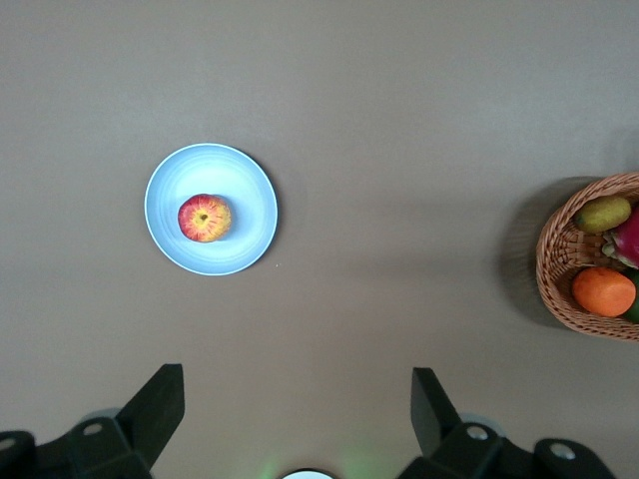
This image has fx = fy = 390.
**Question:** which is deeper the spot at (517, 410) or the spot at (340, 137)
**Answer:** the spot at (517, 410)

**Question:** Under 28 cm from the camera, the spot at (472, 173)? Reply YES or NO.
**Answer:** NO

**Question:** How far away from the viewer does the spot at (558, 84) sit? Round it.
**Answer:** approximately 56 cm

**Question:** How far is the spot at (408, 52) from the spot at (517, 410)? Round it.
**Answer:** approximately 61 cm

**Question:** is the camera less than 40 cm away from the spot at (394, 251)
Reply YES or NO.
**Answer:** NO

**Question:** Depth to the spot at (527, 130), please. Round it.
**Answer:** approximately 57 cm

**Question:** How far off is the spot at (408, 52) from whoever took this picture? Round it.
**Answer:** approximately 55 cm

